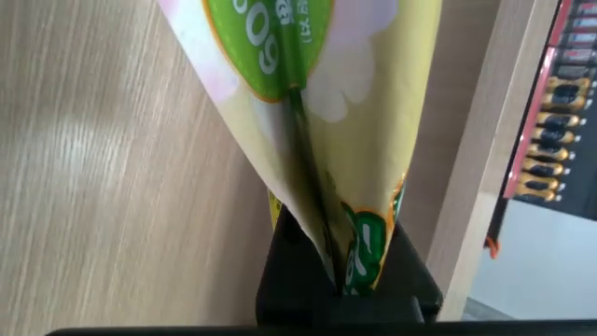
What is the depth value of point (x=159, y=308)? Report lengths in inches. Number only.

14.6

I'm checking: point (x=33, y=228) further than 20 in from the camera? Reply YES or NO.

NO.

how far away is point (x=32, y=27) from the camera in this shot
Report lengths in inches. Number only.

8.9

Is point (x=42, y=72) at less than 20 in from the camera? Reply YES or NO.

YES.

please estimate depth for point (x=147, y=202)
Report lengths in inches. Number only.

12.8

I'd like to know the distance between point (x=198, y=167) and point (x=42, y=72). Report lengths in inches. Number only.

6.6

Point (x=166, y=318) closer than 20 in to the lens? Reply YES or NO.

YES.

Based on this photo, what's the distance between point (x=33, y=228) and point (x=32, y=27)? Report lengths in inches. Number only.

6.3

